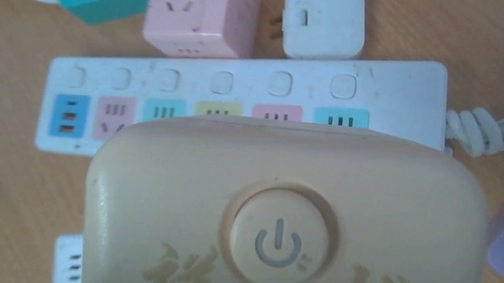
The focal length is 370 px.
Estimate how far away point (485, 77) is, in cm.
23.9
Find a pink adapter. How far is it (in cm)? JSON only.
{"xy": [204, 0], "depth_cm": 23.7}
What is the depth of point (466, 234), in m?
0.056
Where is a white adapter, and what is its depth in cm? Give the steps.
Position in the image: (323, 11)
Edges: (282, 17), (364, 15)
Size in the image = sqrt((364 - 282)^2 + (17 - 15)^2) = 82 px
Actual size ≈ 5.7 cm
Depth = focal length * actual size / size in the image = 370 * 5.7 / 82 = 25.7 cm
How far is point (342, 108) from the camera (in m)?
0.230
